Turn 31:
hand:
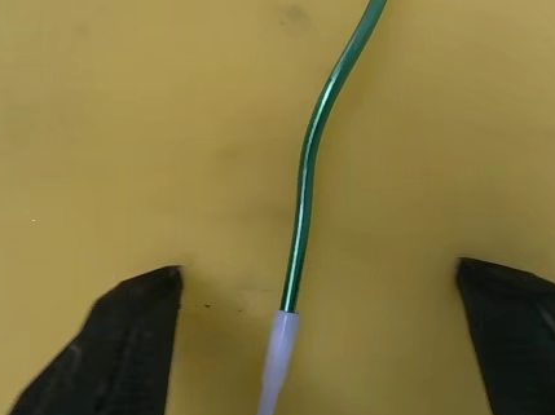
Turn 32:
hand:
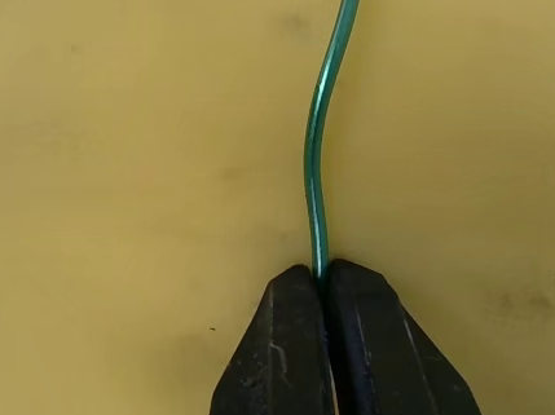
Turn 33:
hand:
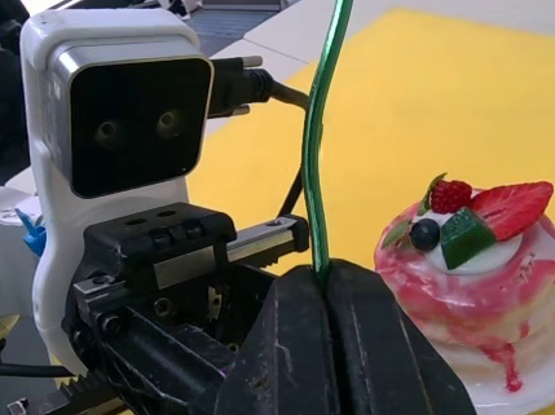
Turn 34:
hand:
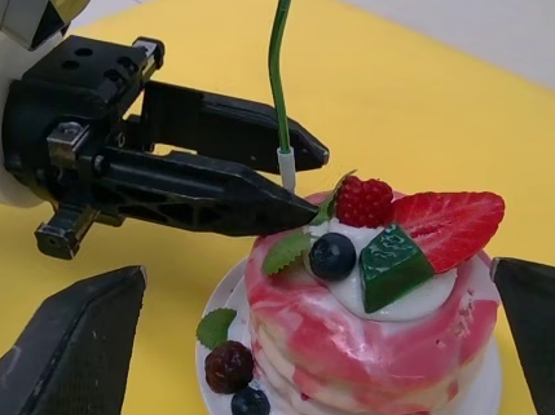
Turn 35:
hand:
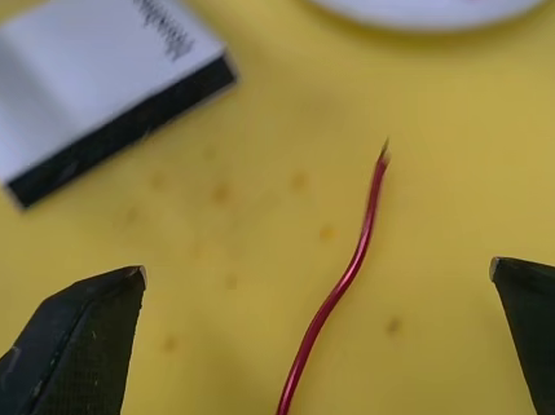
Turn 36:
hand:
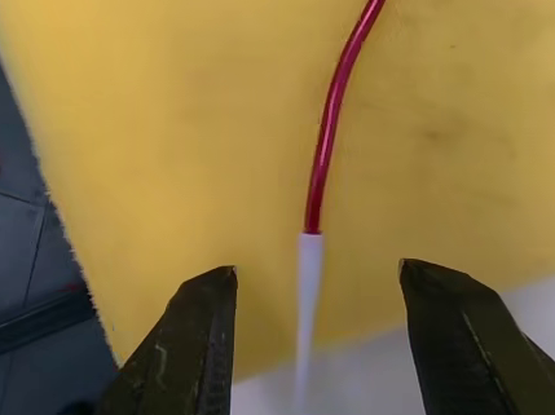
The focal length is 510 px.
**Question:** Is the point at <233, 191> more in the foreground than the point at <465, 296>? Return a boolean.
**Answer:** False

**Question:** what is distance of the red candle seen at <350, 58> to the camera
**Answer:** ~110 mm.

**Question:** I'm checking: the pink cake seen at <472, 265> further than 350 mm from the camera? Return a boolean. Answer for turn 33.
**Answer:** False

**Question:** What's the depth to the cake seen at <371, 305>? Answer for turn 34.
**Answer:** ~155 mm.

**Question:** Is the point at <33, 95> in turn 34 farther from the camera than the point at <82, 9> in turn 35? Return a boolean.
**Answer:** False

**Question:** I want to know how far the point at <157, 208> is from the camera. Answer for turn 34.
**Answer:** ~169 mm.

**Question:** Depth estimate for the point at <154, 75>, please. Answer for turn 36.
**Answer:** ~109 mm.

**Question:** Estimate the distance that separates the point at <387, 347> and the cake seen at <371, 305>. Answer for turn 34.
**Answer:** ~14 mm.

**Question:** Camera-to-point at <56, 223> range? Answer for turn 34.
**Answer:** ~167 mm.

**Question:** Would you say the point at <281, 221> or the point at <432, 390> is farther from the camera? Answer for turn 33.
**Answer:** The point at <281, 221>.

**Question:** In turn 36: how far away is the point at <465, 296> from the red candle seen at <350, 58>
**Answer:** ~58 mm.

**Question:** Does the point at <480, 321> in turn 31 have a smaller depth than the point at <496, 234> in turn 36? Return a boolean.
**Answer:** True

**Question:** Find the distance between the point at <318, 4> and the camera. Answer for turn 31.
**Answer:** ~106 mm.

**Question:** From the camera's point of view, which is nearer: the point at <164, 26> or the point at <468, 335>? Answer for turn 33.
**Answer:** The point at <164, 26>.

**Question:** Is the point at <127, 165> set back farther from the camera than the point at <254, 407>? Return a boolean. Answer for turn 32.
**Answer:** True

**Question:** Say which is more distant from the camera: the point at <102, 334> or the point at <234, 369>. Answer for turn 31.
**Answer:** The point at <234, 369>.

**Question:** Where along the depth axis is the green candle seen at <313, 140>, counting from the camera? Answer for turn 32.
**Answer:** ~95 mm.

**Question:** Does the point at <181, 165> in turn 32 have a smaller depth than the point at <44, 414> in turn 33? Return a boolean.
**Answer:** True

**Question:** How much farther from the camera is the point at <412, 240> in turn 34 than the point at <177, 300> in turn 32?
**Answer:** 54 mm.

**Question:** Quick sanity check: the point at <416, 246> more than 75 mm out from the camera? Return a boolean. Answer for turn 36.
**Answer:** True

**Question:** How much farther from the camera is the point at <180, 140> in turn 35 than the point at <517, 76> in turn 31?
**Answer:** 82 mm.

